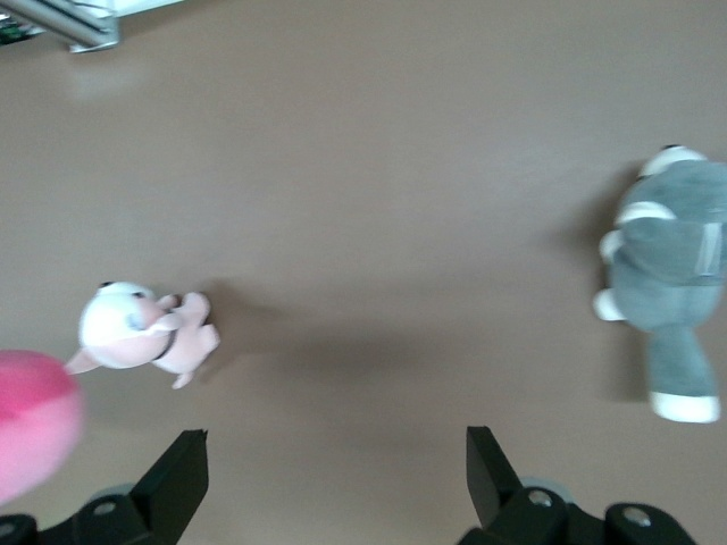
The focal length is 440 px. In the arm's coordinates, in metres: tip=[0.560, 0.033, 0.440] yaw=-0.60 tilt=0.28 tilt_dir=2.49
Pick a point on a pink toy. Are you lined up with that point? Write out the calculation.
Pink toy: pixel (41, 402)
Spot straight below the gripper: (448, 285)
Gap right in the image: about -0.237 m
Gap up in the image: about -0.036 m
Image right, in the arm's axes = (cos(yaw), sin(yaw)) = (cos(-0.60), sin(-0.60)) = (0.825, -0.565)
Image up, in the arm's axes = (-sin(yaw), cos(yaw)) = (0.565, 0.825)
Move = gap right * image right + gap up * image up = -0.237 * (0.825, -0.565) + (-0.036) * (0.565, 0.825) = (-0.216, 0.104) m
Goal = tip + move = (0.560, 0.033) + (-0.216, 0.104) = (0.344, 0.137) m
Distance to move = sqrt((-0.216)^2 + 0.104^2) = 0.240 m
Lined up (within 0.02 m)? 0.240 >= 0.02, so no
